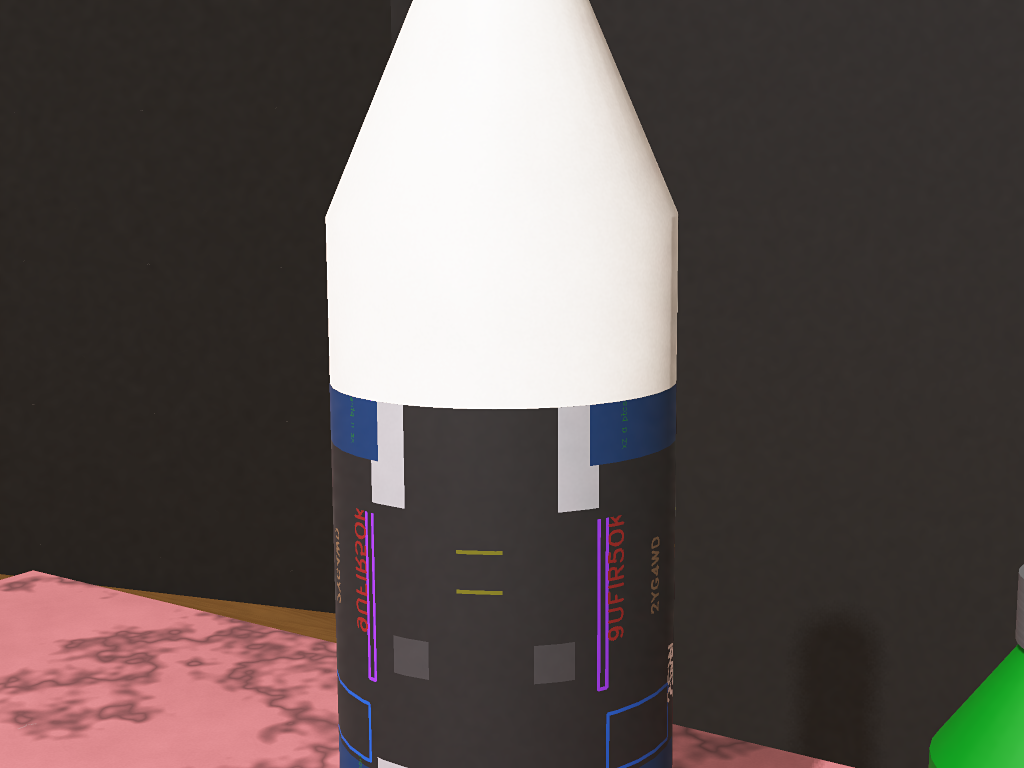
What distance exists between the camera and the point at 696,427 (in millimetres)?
831

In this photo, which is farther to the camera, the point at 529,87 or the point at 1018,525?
the point at 1018,525

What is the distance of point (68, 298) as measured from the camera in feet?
10.670

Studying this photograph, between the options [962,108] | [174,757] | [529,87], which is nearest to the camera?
[529,87]

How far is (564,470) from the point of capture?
0.289 meters

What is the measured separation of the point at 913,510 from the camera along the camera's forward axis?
2.510 ft

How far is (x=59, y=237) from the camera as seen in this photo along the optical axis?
323.6 cm

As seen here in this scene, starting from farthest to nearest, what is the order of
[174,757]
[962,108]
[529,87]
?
[962,108]
[174,757]
[529,87]

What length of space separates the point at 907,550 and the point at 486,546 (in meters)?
0.528

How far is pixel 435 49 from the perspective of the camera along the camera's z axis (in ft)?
0.959

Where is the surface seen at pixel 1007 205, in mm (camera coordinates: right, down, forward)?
(243, -87, 717)

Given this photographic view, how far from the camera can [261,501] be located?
10.354 ft

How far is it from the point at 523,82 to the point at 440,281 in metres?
0.043

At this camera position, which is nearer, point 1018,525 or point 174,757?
point 174,757

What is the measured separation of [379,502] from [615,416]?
0.168 feet

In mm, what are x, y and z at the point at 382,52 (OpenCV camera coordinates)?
(-257, -657, 2898)

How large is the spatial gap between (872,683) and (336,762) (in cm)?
40.0

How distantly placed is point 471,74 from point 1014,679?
0.155 m

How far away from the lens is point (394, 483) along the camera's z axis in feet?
0.967

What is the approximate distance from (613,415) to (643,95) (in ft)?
1.827

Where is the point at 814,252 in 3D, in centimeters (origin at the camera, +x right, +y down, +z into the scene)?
(16.1, -7.0, 77.6)

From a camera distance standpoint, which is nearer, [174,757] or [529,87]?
[529,87]

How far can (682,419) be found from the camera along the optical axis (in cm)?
83.5
